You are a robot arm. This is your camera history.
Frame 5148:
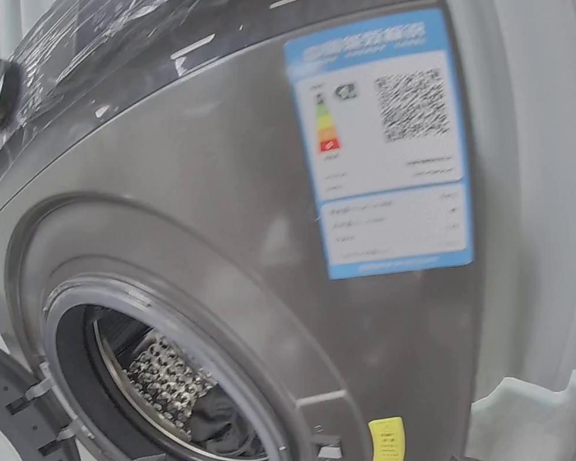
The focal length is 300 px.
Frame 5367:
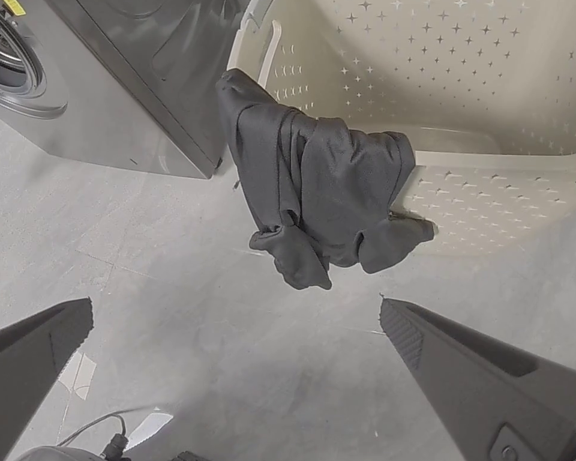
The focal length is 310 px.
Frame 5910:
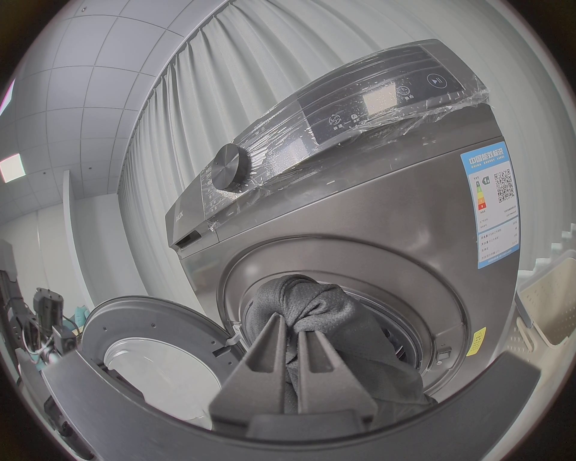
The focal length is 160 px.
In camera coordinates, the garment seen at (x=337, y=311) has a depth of 68mm.
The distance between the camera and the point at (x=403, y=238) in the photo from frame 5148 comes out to 132mm.
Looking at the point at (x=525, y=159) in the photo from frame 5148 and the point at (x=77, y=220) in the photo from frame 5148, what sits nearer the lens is the point at (x=77, y=220) in the photo from frame 5148.
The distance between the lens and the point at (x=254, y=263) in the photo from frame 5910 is 226mm.
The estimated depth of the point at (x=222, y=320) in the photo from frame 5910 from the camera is 318mm.
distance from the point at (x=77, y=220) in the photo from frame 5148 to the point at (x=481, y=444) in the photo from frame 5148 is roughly 871mm
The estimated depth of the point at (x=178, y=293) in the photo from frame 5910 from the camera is 1492mm.
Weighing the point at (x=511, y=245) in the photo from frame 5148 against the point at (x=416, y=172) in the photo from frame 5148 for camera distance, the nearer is the point at (x=416, y=172) in the photo from frame 5148.
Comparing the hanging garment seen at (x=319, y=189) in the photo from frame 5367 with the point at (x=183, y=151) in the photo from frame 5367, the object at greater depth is the point at (x=183, y=151) in the photo from frame 5367.
